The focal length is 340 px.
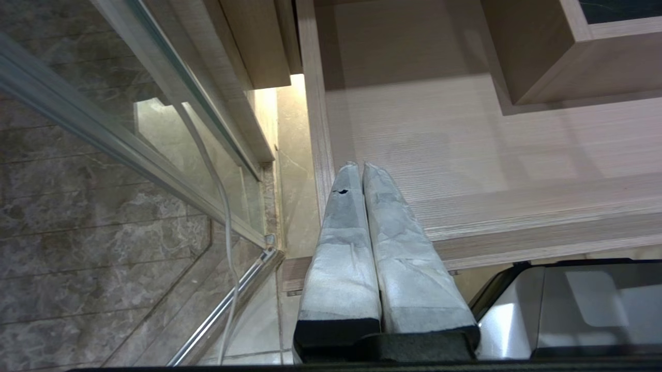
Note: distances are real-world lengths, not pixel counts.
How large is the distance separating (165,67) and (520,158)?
360mm

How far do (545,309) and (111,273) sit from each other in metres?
0.601

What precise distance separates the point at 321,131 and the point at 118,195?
0.490 metres

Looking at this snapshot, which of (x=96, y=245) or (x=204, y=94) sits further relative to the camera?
(x=96, y=245)

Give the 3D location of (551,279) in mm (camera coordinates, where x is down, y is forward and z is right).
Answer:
(94, 348, 234)

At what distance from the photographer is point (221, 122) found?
15.04 inches

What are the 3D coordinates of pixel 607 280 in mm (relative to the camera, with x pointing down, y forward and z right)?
(97, 349, 295)

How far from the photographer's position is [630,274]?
351 millimetres

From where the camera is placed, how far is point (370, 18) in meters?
0.422

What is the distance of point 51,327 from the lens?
20.02 inches

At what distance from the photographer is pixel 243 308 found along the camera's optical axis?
53.1cm

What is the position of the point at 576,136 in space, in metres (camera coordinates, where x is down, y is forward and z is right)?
(-0.060, 0.371, 0.278)

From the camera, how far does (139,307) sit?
0.513 m

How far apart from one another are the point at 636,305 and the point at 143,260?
0.651m

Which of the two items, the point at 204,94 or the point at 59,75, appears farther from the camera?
the point at 204,94

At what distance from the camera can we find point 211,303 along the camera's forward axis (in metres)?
0.513

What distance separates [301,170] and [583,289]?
440 millimetres

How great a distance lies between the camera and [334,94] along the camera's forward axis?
0.389 metres

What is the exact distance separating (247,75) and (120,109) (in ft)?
0.828

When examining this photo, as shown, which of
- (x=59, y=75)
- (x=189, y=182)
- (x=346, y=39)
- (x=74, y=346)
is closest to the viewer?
(x=59, y=75)

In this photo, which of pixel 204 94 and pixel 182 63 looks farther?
pixel 204 94

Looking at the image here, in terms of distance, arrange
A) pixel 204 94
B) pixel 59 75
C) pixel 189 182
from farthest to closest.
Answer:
pixel 204 94
pixel 189 182
pixel 59 75

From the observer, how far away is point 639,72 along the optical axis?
0.349 m
